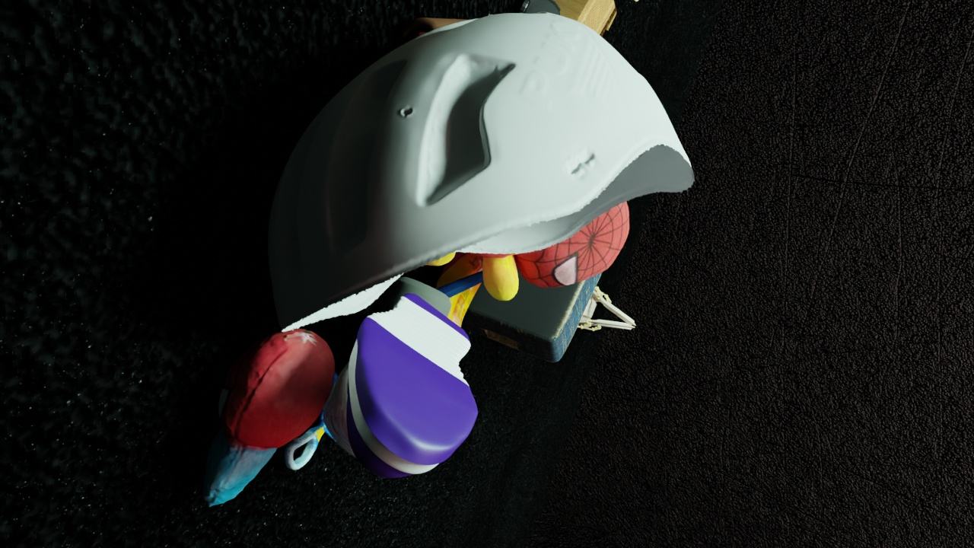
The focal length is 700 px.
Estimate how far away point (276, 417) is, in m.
0.427
